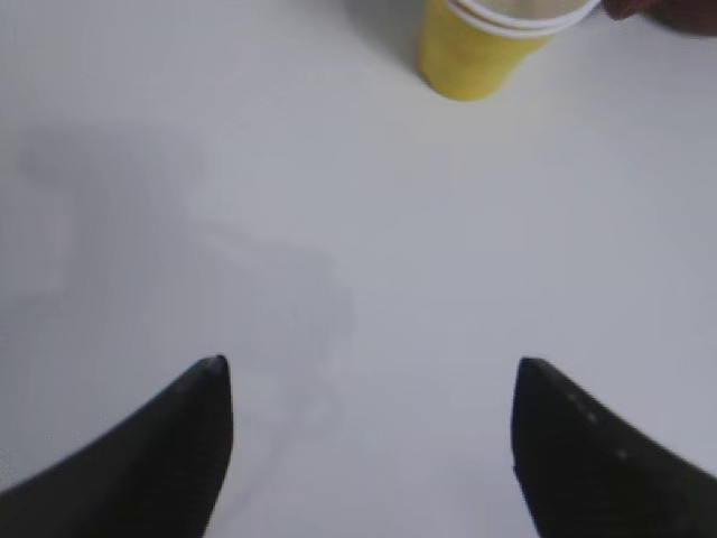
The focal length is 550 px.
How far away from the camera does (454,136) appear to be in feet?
0.871

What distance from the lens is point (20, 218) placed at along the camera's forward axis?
0.241 metres

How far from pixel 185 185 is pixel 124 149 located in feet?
0.104

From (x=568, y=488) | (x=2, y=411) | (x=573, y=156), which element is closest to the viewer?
(x=568, y=488)

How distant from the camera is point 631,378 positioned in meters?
0.250

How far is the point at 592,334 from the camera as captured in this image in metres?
0.252

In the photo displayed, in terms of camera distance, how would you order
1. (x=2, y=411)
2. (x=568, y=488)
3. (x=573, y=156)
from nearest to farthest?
1. (x=568, y=488)
2. (x=2, y=411)
3. (x=573, y=156)

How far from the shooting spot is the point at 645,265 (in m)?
0.260

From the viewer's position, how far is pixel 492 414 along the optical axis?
0.796ft

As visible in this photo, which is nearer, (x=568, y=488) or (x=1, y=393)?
(x=568, y=488)

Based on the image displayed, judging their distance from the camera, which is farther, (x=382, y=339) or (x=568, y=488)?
(x=382, y=339)

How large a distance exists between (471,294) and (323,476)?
0.334 feet

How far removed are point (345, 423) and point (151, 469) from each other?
0.547ft

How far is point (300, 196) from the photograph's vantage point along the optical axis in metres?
0.252

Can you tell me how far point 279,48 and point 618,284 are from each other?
19.4 centimetres

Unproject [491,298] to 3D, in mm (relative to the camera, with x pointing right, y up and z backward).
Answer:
(60, -22, -251)

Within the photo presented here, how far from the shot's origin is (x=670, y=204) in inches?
10.53

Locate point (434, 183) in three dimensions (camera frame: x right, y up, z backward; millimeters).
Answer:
(36, 32, -260)

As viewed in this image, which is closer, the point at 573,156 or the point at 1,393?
the point at 1,393

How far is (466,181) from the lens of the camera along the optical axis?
0.261 m

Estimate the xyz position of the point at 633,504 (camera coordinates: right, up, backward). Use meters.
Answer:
(0.036, -0.033, -0.072)

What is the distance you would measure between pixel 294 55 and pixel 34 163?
12.6cm

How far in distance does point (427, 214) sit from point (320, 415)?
4.00 inches
